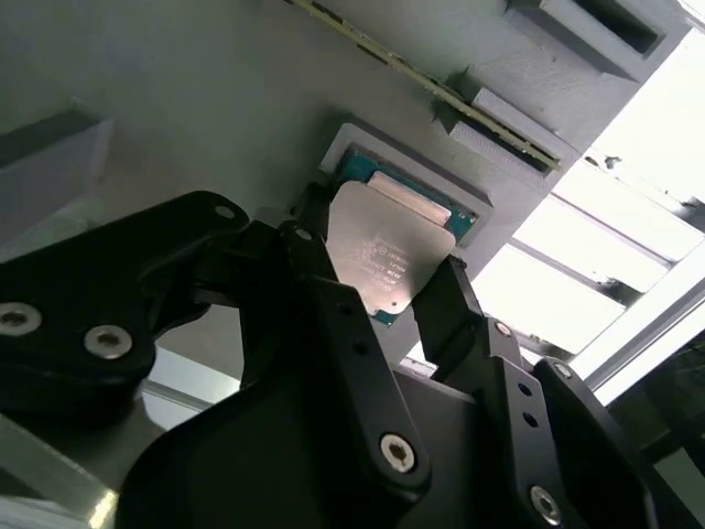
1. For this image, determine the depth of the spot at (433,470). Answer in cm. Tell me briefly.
Close to 6.9 centimeters.
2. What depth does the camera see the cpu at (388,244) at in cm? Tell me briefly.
The camera is 14.1 centimeters from the cpu at (388,244).
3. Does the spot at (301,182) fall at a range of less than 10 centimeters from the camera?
no
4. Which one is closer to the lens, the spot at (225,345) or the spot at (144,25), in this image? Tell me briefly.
Closer: the spot at (144,25)
